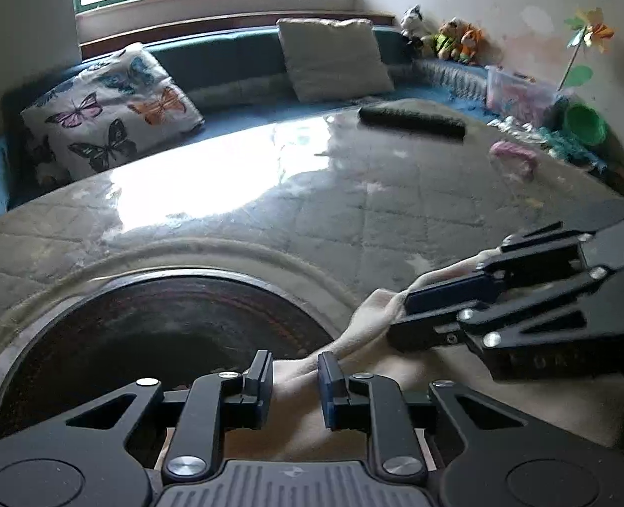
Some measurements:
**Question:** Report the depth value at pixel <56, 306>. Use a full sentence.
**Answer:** From the lens, pixel <56, 306> is about 23.1 cm away.

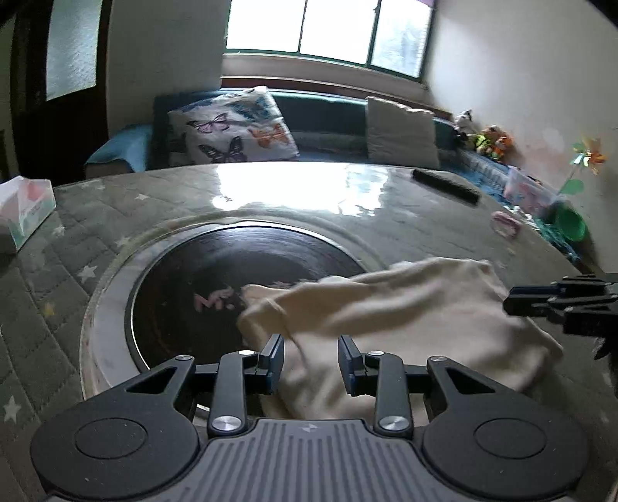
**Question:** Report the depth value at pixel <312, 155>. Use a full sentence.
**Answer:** From the lens, pixel <312, 155> is about 166.5 cm away.

